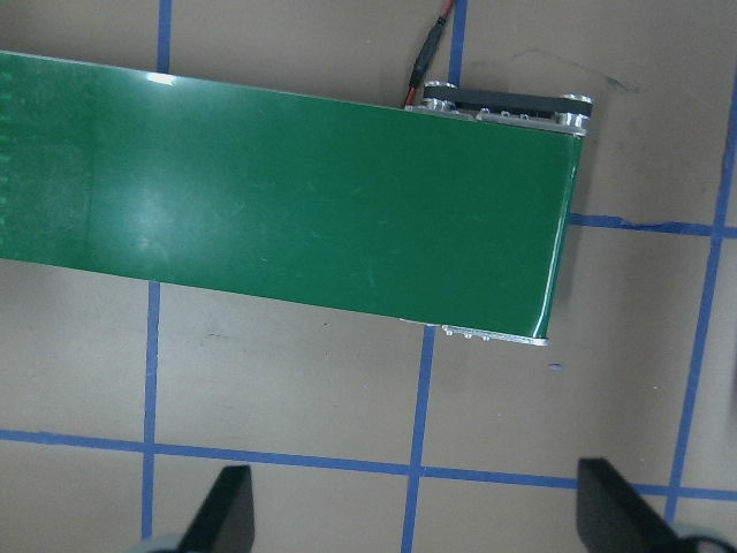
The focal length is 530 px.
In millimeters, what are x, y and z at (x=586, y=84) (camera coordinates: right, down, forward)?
(175, -156, 440)

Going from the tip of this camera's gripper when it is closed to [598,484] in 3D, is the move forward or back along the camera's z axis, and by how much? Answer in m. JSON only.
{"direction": "back", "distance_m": 0.028}

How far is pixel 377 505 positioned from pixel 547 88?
1.305ft

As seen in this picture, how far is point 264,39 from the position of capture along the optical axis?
1.436ft

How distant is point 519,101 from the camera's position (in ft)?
1.26

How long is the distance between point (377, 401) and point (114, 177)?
282 mm

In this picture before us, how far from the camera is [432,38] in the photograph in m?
0.43

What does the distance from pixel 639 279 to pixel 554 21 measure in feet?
0.75

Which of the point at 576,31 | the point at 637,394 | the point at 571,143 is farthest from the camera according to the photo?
the point at 637,394

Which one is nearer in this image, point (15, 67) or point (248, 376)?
point (15, 67)

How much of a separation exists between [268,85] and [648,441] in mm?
459

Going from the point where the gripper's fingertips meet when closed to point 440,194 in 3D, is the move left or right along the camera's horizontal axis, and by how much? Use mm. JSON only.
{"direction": "right", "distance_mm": 37}

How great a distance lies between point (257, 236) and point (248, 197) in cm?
2.9

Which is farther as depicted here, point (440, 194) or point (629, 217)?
point (629, 217)

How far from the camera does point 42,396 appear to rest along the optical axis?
1.581ft

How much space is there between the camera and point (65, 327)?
0.47 metres

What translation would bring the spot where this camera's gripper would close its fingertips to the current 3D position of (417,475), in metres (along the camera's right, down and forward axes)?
(0.028, 0.126, 0.329)

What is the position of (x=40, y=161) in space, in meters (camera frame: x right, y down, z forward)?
(-0.247, -0.082, 0.391)

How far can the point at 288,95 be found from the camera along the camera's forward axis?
38.1 centimetres

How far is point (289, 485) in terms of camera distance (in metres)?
0.49

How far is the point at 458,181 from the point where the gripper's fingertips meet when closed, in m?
0.27

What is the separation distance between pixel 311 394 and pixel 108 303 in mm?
196

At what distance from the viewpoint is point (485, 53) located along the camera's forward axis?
0.44 metres

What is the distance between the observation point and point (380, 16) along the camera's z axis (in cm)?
43.4

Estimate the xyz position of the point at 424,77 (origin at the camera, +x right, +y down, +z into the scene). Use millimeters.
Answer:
(40, -162, 440)

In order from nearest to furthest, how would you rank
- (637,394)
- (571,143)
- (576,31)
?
(571,143) → (576,31) → (637,394)

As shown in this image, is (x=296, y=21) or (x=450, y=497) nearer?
(x=296, y=21)
